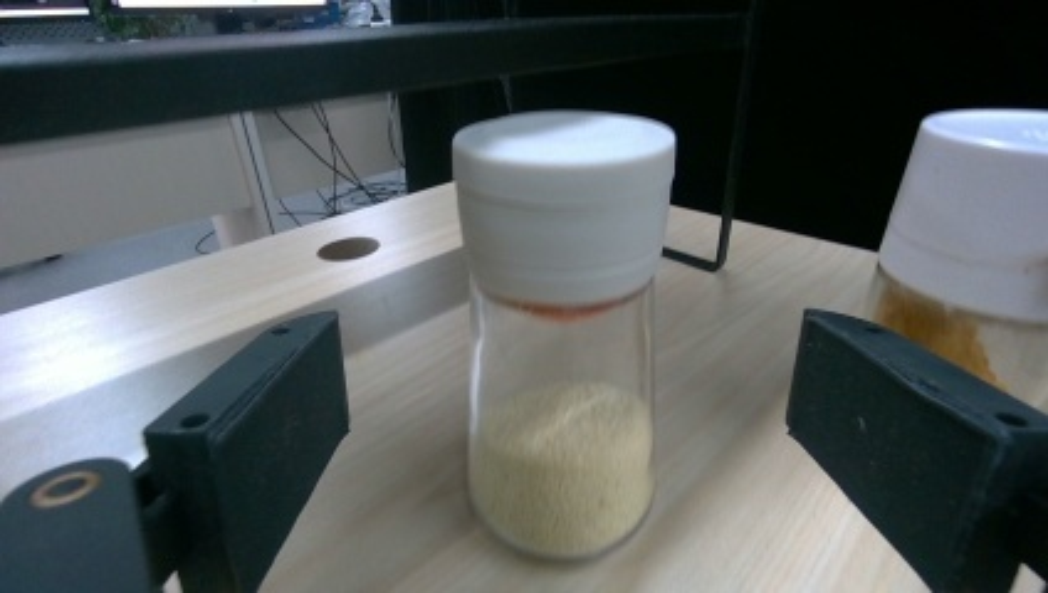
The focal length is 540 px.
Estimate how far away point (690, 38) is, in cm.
31.1
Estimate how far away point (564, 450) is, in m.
0.177
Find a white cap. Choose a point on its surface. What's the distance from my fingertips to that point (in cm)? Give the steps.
Where the fingertips would meet: pixel (569, 333), depth: about 11.4 cm
White cap: pixel (562, 171), depth: about 12.9 cm
Forward = object depth - fingertip depth = 12.9 - 11.4 = 1.5 cm
Right of the fingertips: about 0.0 cm
Down from the fingertips: about -3.8 cm
Total distance = sqrt(forward^2 + right^2 + down^2) = sqrt(1.5^2 + 0.0^2 + (-3.8)^2) = 4.1 cm
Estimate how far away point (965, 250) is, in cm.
17.7
